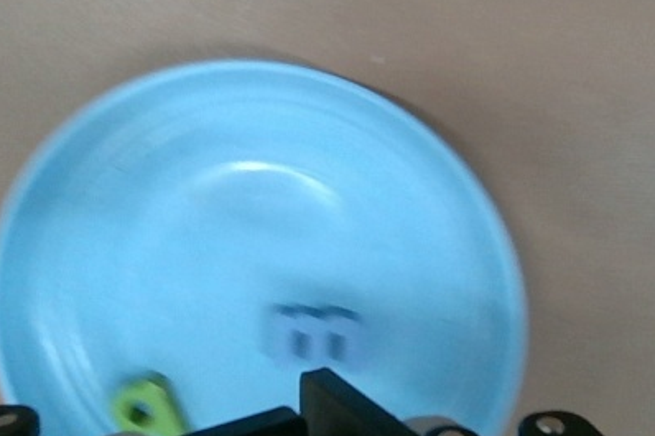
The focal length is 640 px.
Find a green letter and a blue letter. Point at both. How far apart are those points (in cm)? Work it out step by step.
Green letter: at (144, 405), depth ≈ 25.8 cm
Blue letter: at (315, 331), depth ≈ 25.1 cm
Offset in the image plane ≈ 7.7 cm
Depth offset = 25.8 − 25.1 = 0.7 cm
Total distance = √(offset in the image plane² + depth offset²) = √(7.7² + 0.7²) = 7.7 cm
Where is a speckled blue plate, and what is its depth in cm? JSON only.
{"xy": [237, 145], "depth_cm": 23.8}
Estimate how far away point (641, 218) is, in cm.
25.0
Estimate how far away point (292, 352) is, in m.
0.25
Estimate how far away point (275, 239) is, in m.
0.25
